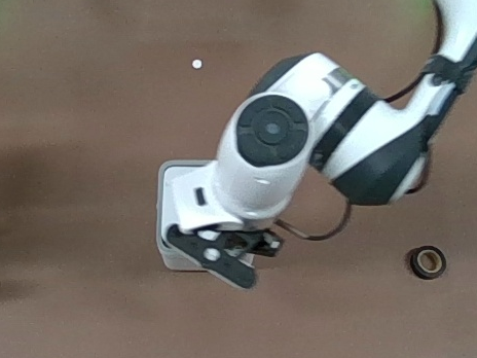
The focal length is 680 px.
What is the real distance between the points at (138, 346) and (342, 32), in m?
0.689
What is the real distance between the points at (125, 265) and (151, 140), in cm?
23.1
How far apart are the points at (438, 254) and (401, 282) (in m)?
0.074
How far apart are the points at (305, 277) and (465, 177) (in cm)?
33.3
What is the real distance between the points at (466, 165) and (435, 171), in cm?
5.5
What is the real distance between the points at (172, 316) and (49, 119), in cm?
42.3
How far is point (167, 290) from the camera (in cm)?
110.1
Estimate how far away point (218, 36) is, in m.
1.255
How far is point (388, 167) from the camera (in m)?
0.638
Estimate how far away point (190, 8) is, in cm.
128.3
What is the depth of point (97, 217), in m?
1.152
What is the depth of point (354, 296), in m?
1.088
